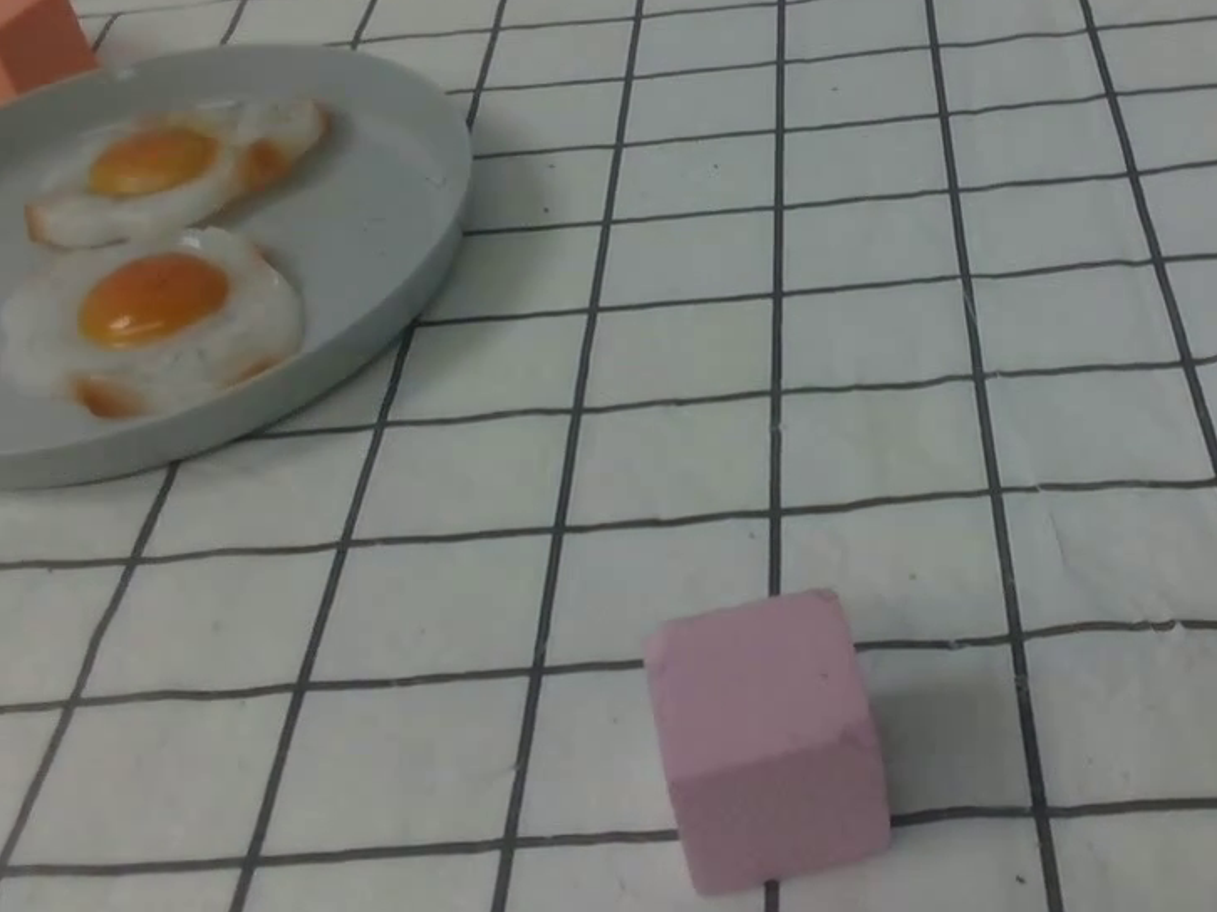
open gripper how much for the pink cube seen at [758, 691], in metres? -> Close to 0.033 m.
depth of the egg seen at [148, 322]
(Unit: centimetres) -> About 39.0 cm from the camera.
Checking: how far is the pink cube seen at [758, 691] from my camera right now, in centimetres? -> It's 24.7 cm away.
